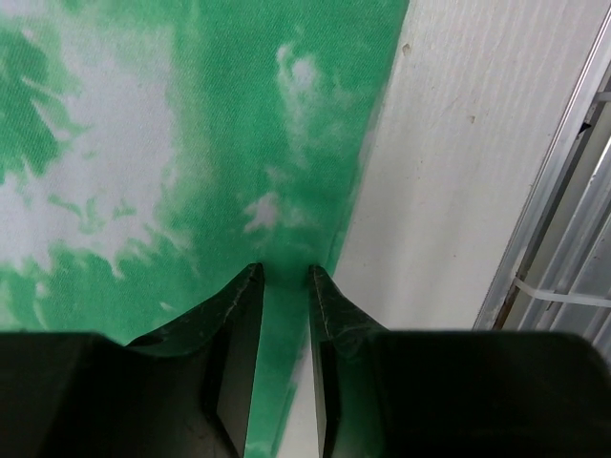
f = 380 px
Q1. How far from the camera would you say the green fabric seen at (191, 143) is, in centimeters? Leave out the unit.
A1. 13.2

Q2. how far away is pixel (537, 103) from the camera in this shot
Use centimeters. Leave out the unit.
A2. 14.3

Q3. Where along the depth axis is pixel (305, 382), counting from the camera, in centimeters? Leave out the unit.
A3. 18.6

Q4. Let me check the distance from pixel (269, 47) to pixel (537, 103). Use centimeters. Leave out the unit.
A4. 10.4

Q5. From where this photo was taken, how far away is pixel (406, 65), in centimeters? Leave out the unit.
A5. 13.3

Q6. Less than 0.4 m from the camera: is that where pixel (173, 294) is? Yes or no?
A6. Yes

